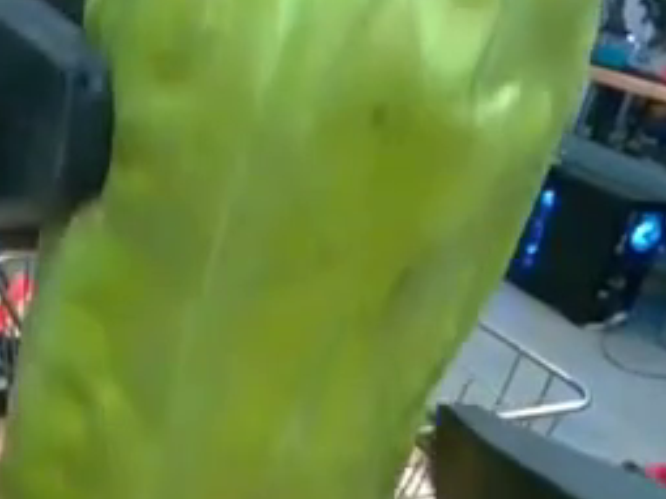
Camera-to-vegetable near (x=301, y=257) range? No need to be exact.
0.08 meters.
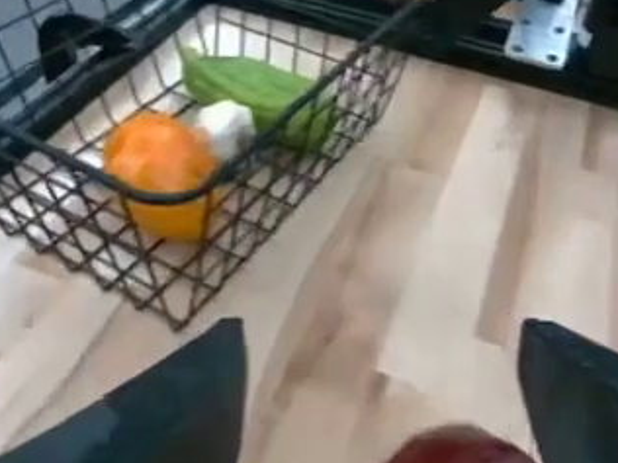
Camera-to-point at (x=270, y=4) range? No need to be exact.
0.58 meters.
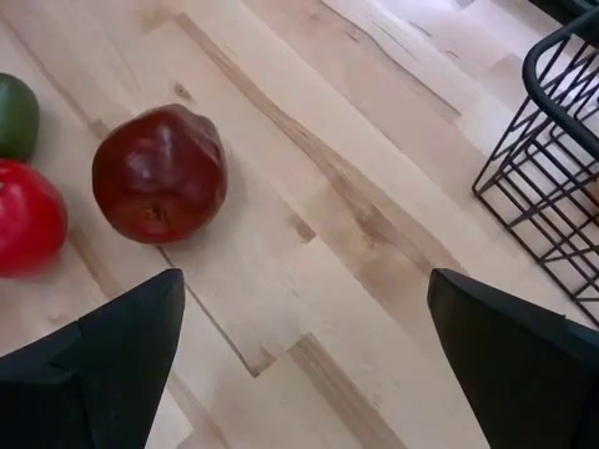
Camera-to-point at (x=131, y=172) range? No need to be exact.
0.20 meters.
